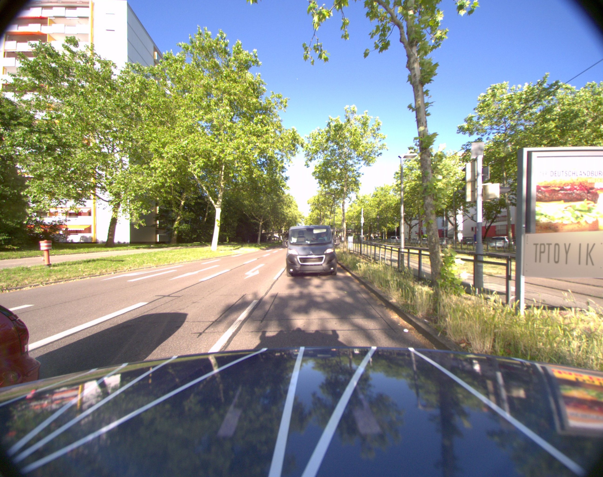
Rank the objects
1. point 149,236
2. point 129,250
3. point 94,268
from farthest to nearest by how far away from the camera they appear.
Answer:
1. point 149,236
2. point 129,250
3. point 94,268

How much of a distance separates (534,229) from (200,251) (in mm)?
22170

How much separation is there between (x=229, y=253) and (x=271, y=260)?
312 inches

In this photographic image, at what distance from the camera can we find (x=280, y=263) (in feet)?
47.9

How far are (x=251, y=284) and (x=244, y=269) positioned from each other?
430cm

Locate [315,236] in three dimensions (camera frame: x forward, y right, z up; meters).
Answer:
(10.32, 0.63, 0.19)

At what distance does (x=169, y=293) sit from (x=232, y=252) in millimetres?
16546

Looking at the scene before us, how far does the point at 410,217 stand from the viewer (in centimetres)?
4916

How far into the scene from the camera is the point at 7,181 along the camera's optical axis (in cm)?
1371

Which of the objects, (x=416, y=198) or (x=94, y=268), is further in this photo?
(x=416, y=198)

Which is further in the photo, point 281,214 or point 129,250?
point 281,214

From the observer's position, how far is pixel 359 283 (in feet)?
23.3

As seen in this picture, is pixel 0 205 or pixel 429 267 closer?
pixel 429 267

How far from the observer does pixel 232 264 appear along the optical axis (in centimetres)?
1482

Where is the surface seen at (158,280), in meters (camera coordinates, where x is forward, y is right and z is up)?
(9.42, -6.41, -1.77)

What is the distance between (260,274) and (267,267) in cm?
256

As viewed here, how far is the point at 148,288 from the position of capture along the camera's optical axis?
791 cm

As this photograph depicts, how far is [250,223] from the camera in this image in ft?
209

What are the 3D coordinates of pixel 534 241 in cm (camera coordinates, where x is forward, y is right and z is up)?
(315, 346, -1)

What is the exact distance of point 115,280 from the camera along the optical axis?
9.49 meters

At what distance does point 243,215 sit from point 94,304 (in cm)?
5034

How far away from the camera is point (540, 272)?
124 inches

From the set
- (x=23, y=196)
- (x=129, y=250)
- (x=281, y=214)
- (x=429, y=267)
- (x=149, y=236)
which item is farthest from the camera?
(x=281, y=214)
